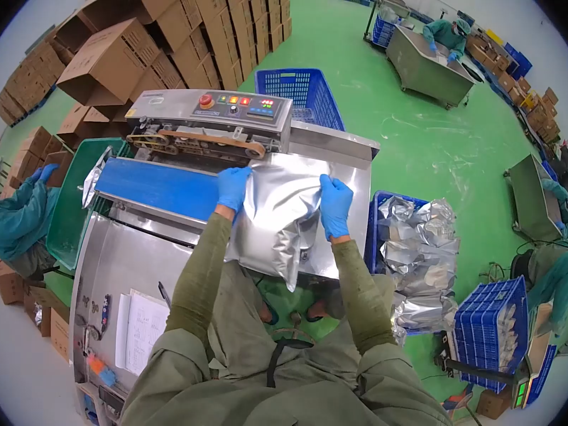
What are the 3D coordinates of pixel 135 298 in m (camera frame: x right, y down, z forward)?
(-0.500, 0.283, 0.568)

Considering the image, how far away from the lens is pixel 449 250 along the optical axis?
0.727 metres

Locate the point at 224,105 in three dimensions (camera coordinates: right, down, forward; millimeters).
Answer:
(-160, -291, 524)

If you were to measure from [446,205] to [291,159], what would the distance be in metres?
0.791

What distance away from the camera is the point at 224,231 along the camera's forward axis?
0.438 m

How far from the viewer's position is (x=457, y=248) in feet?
2.312

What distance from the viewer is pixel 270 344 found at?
537mm

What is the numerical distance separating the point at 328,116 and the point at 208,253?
1.044 meters

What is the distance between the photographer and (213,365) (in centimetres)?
47.8

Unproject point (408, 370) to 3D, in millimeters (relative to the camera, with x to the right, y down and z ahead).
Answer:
(214, 264, 252)

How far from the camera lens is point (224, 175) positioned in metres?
0.487

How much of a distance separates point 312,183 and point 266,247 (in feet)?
0.591

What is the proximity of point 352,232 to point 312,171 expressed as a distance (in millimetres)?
1080

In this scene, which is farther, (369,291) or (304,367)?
(304,367)

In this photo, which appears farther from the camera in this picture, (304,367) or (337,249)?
(304,367)

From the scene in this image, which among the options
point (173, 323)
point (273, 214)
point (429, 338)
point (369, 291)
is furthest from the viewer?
point (429, 338)

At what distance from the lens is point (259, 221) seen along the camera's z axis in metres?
0.467

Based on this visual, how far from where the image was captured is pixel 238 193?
476 mm

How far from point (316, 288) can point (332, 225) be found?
28.24 inches

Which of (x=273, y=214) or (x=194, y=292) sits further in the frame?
(x=273, y=214)

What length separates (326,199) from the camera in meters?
0.463

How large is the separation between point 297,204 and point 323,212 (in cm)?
6.1

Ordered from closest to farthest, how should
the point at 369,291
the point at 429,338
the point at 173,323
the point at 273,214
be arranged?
the point at 173,323, the point at 369,291, the point at 273,214, the point at 429,338
